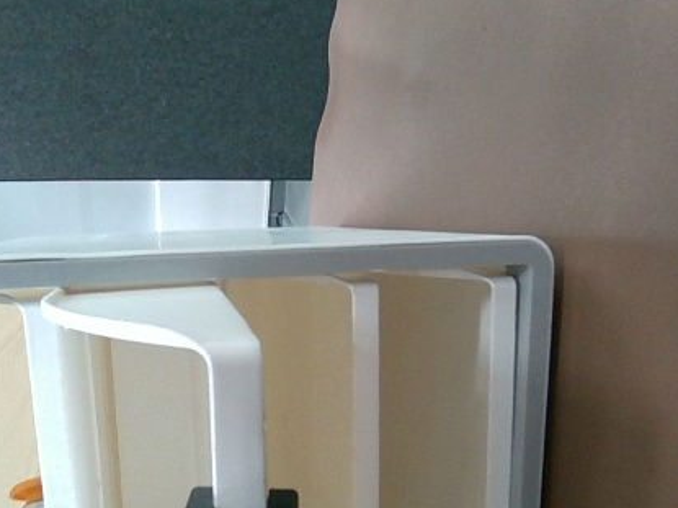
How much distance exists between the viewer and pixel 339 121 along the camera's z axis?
625mm

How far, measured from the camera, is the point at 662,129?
9.55 inches

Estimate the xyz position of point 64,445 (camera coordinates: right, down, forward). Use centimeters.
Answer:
(-10.9, 7.6, 23.8)

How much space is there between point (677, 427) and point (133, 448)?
20.7 cm

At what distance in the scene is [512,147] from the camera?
336mm

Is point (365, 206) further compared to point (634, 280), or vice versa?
point (365, 206)

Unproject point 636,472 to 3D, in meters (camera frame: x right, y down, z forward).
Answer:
(0.115, 0.086, 0.250)

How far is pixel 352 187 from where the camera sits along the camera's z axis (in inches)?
23.11

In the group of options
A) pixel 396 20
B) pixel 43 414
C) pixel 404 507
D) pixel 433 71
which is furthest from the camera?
pixel 396 20

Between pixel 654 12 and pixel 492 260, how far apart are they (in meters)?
0.108

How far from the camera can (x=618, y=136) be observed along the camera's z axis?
0.264 m

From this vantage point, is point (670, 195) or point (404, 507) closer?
point (670, 195)

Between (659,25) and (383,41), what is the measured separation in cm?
29.3

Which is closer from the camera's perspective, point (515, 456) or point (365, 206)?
point (515, 456)

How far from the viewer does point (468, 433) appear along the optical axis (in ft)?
1.056

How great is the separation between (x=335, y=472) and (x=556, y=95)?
0.657ft

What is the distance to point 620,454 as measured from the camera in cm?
25.8

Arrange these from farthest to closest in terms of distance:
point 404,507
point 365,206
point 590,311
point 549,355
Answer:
point 365,206 → point 404,507 → point 549,355 → point 590,311

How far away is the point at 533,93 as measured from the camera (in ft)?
1.049

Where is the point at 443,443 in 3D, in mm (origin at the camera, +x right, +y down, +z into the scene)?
(54, 99, 327)

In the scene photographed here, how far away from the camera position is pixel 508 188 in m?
0.339

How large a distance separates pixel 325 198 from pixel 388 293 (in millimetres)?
396

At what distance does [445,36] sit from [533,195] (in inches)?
5.64
